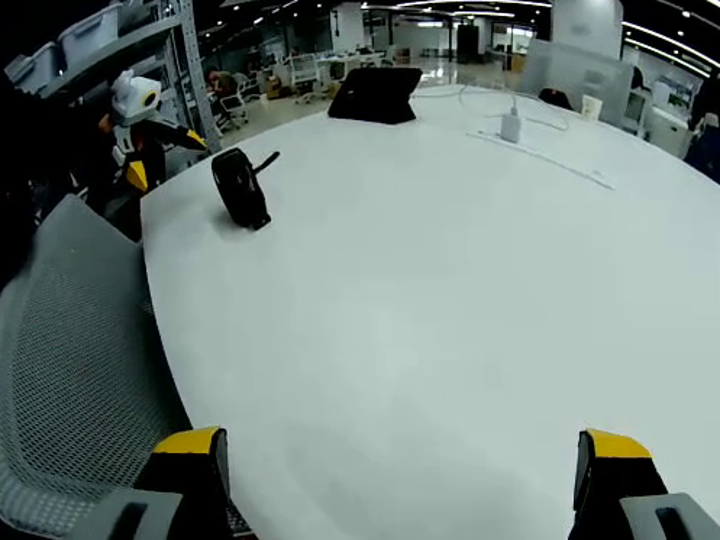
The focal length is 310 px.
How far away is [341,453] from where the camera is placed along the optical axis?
0.536ft

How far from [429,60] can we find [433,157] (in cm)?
536.6

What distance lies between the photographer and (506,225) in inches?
11.64

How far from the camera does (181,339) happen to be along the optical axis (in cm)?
24.6

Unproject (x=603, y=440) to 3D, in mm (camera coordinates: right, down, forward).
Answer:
(84, 61, 70)

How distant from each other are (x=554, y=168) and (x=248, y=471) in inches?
20.33

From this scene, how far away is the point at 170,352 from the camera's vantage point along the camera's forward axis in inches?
9.31

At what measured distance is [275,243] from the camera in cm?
32.3

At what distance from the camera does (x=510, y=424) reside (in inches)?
6.20

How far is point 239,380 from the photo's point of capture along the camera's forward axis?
21.0 centimetres

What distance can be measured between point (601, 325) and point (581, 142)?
48.1 centimetres

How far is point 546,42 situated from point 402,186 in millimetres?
1134

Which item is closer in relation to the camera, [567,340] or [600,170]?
[567,340]

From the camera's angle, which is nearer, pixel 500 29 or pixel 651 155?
pixel 651 155

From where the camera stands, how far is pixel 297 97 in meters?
3.961

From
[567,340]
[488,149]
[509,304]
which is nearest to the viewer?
[567,340]

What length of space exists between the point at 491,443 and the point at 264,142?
651 millimetres

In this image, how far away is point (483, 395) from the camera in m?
0.176

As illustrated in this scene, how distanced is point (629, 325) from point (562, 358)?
0.276ft

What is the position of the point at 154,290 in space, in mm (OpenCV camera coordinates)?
(-245, 21, 304)

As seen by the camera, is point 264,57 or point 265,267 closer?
point 265,267

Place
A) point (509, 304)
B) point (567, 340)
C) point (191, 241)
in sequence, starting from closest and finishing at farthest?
point (567, 340)
point (509, 304)
point (191, 241)

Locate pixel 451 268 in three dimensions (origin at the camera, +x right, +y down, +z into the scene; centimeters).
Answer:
(8.0, -0.1, 26.1)
